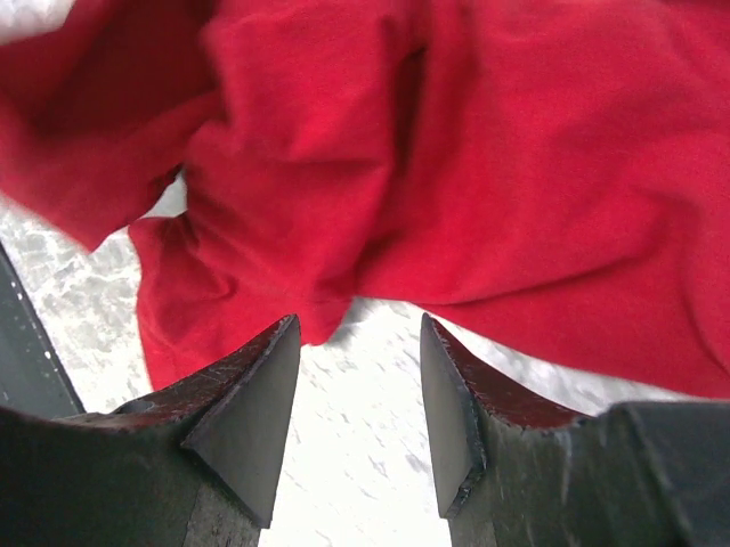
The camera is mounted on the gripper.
What is the distance between the camera and the spot at pixel [656, 340] (centimeters)? Tell me briefly.
Around 19.8 centimeters.

what is distance of the spot at pixel [481, 310] to the camera
(in centimeters) Tell me briefly.
22.5 centimeters from the camera.

Where along the depth axis is the spot at pixel [84, 260], counting from the camera (centimeters)? Tell me briefly.
Looks like 32.4 centimeters.

Compare the spot at pixel [216, 385] with the spot at pixel [38, 150]: which one is closer to the camera? Tell me briefly.
It looks like the spot at pixel [216, 385] is nearer.

What's the depth of the spot at pixel [552, 86] in this frame (centimeters)? Tell me briefly.
Roughly 15.9 centimeters.

Tell me if the spot at pixel [448, 129] is beyond 8 centimeters from the camera. Return a boolean.
True

Work out how far the spot at pixel [84, 260] is from the spot at pixel [448, 129]. (in centimeters) Tell me briefly.
Straight line: 28.2 centimeters.

